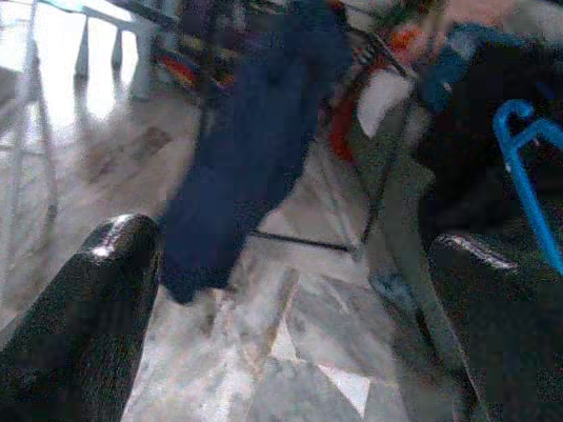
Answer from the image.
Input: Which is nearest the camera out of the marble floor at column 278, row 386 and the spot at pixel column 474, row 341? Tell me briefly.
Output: The closer one is the spot at pixel column 474, row 341.
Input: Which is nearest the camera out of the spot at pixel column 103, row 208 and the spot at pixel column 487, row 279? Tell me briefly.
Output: The closer one is the spot at pixel column 487, row 279.
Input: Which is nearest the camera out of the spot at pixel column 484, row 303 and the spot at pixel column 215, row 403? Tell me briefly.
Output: The closer one is the spot at pixel column 484, row 303.
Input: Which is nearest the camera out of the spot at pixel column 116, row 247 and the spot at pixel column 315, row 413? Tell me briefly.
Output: The closer one is the spot at pixel column 116, row 247.
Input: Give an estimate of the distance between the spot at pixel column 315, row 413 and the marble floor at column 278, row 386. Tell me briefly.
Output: Straight line: 94 mm.
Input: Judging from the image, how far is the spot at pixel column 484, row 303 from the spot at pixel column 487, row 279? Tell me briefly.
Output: About 5 mm.
